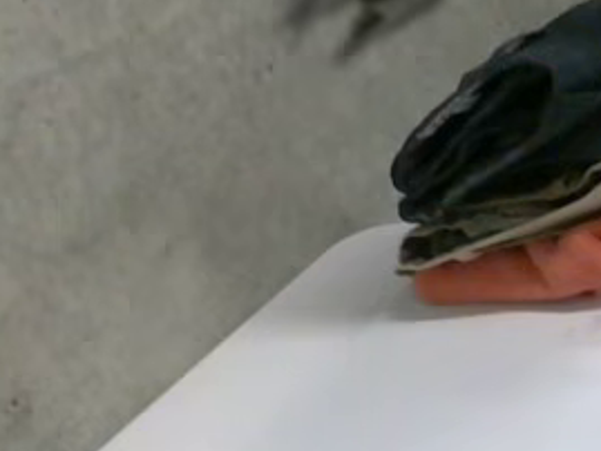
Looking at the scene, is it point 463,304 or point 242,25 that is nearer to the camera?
point 463,304

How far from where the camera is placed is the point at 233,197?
89.7cm

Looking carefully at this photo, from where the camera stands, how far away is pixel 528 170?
592 millimetres

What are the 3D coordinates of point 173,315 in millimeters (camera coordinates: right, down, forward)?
(-119, 84, 823)

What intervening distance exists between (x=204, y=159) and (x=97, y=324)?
0.20 meters

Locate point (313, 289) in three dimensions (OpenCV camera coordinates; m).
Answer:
(0.013, 0.062, 0.882)

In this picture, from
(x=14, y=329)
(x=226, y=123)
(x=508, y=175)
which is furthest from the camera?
(x=226, y=123)

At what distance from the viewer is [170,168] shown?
84.0cm

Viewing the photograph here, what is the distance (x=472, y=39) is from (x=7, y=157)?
0.78m

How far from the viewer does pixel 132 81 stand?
32.25 inches

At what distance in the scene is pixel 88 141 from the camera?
77.5cm

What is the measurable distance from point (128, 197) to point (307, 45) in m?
0.32

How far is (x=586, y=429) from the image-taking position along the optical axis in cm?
49.0

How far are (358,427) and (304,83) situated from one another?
499 millimetres

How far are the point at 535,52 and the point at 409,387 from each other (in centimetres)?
24.0

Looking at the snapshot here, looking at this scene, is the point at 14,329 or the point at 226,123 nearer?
the point at 14,329

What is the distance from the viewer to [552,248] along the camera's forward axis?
1.966ft

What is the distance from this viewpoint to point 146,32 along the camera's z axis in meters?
0.84

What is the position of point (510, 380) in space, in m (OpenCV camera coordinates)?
(0.133, 0.098, 0.569)

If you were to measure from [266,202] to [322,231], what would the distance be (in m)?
0.09

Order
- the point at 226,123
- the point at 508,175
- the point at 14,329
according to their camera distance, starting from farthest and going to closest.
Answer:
the point at 226,123
the point at 14,329
the point at 508,175

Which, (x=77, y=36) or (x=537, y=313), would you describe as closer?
(x=537, y=313)

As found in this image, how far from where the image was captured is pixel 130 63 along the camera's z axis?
81.9cm
